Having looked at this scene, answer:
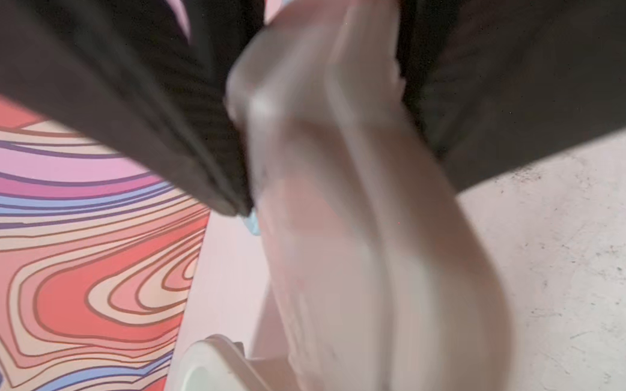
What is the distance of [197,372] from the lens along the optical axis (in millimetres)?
216

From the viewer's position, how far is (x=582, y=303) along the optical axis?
0.198 m

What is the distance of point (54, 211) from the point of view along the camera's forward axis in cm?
49.2

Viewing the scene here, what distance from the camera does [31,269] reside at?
0.498m

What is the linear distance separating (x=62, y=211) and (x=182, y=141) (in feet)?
1.643

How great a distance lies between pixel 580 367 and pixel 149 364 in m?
0.567

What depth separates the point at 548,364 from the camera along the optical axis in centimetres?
20.8

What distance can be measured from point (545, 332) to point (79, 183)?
19.03 inches

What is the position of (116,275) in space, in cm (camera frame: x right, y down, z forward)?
(-23.4, 9.4, 54.6)

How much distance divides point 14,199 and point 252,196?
0.478 m

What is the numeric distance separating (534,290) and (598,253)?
41 millimetres

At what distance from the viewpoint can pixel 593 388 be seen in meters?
0.190

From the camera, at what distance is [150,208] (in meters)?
0.542

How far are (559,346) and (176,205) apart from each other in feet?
1.548

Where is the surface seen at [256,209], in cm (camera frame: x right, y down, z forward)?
(-1.1, 0.3, 8.9)

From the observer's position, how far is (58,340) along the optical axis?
1.763ft

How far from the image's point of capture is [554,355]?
207 millimetres

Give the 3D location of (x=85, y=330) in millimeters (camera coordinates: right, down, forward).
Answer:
(-272, 157, 550)
